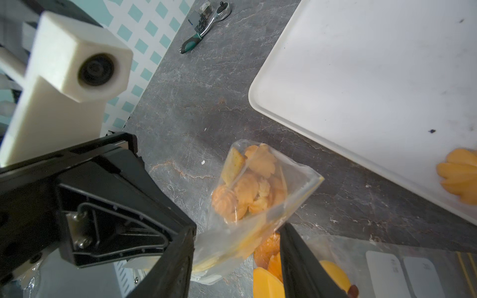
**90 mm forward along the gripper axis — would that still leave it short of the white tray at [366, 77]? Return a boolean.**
True

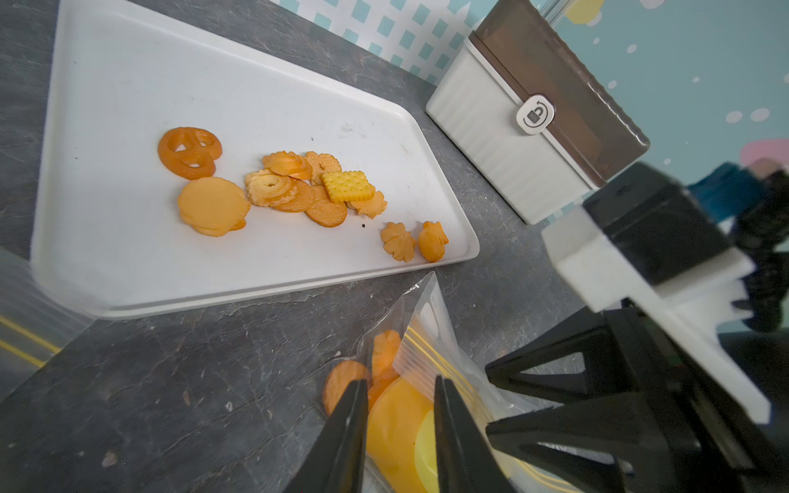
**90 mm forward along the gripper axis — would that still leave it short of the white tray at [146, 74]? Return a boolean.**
True

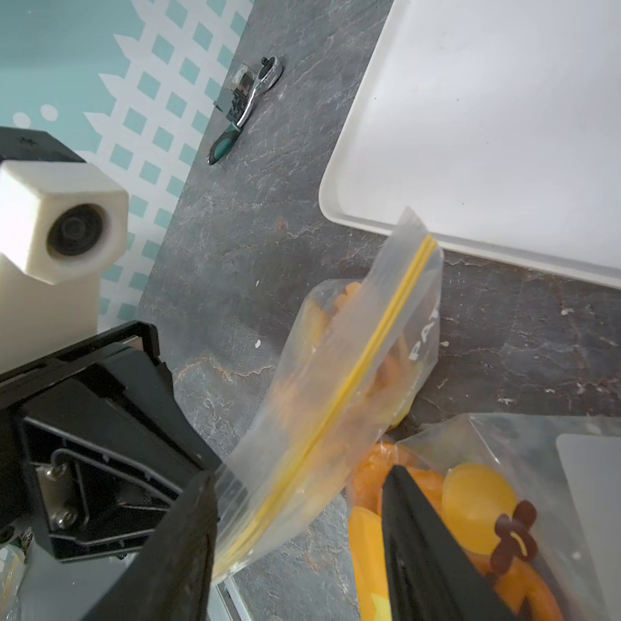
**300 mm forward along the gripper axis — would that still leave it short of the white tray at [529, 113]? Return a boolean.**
False

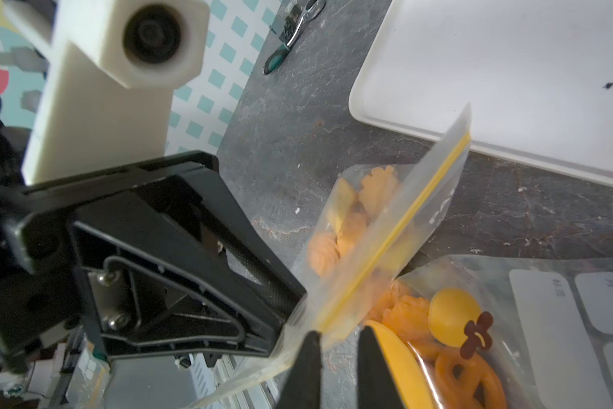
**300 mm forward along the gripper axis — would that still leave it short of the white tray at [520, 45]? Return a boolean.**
False

